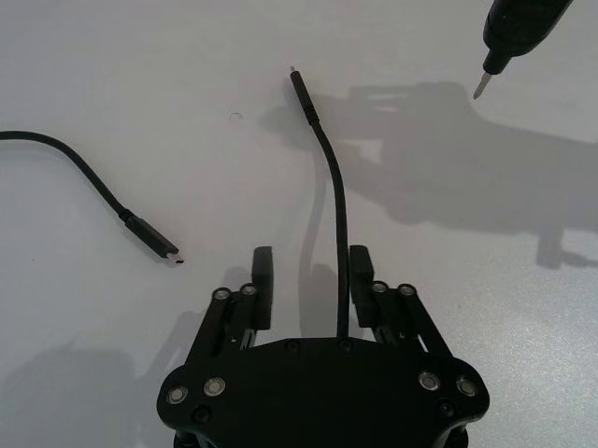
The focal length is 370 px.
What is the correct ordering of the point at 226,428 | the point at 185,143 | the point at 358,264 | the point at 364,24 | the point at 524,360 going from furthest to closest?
1. the point at 364,24
2. the point at 185,143
3. the point at 524,360
4. the point at 358,264
5. the point at 226,428

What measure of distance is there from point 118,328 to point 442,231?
0.176 m

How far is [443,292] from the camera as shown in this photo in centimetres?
19.5

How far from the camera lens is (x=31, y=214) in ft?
0.611

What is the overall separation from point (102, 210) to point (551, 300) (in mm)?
248

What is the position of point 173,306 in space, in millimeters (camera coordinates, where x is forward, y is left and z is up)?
(173, 59, -38)

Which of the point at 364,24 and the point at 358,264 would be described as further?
the point at 364,24

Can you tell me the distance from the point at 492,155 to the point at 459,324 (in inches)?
4.72

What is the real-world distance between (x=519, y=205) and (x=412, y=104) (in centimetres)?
9.6

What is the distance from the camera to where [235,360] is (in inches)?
4.19

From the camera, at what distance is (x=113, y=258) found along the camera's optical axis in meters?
0.180

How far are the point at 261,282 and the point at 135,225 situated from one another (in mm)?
75

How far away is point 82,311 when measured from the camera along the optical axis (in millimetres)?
168

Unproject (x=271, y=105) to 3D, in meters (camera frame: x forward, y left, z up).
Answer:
(0.237, 0.017, 0.078)

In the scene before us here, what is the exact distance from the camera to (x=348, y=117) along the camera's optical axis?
9.47 inches

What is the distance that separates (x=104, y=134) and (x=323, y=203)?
5.25 inches

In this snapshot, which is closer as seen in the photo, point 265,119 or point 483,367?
point 483,367

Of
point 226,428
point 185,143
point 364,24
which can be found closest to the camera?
point 226,428

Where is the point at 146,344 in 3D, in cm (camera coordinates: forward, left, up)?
(16.5, 6.8, -5.4)

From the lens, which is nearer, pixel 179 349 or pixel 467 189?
pixel 179 349

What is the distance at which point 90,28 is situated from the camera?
0.249 metres

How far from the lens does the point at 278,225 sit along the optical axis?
0.200 meters

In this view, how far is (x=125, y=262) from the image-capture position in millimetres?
180
